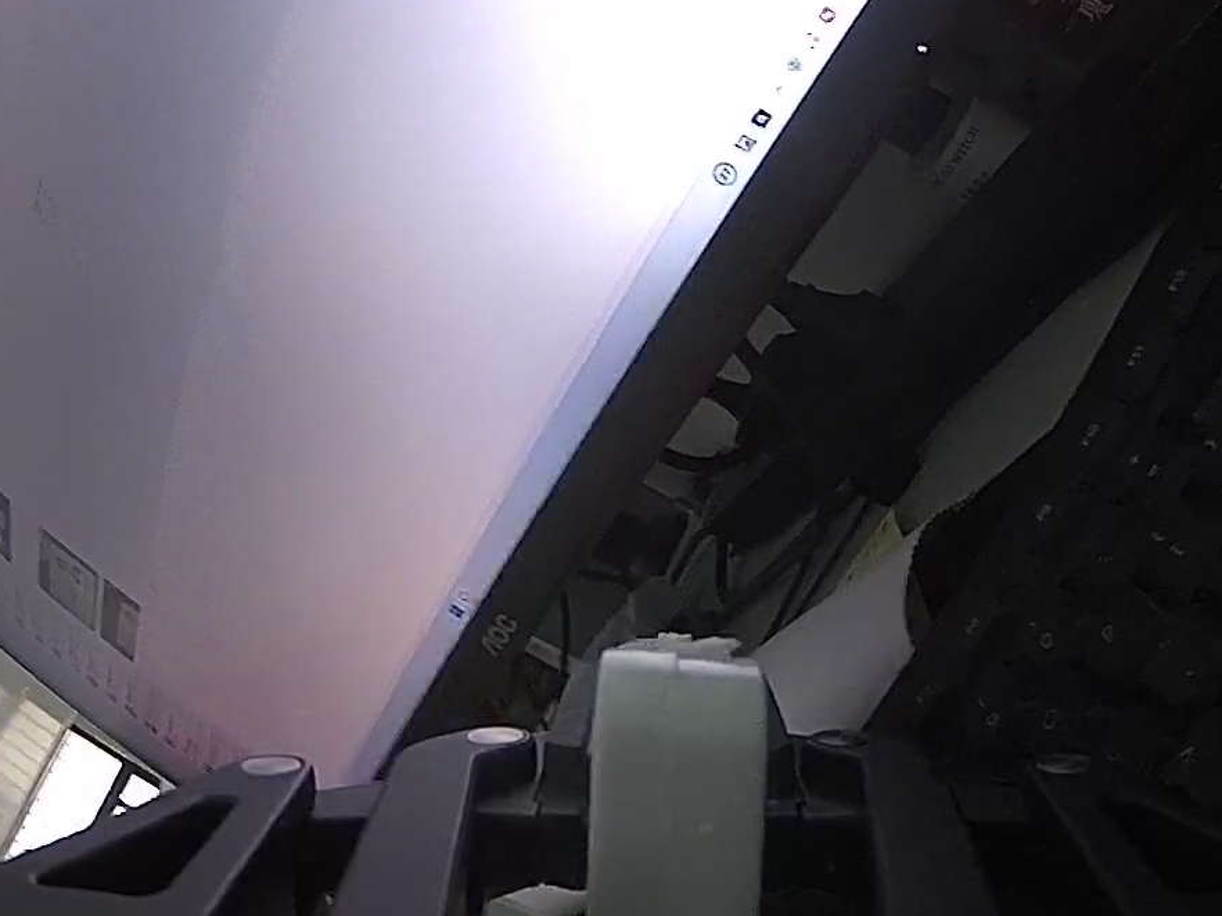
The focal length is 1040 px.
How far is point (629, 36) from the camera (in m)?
0.235
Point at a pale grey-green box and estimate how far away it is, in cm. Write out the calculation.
Location: (671, 825)
Endpoints: (589, 808), (763, 813)
Size in pixels = √((763 - 589)² + (813 - 808)²) = 174 px
Physical size ≈ 1.5 cm
Distance from the camera = focal length · physical size / size in pixels = 1040 · 1.5 / 174 = 9.0 cm
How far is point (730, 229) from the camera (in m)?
0.254
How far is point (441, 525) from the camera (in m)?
0.344
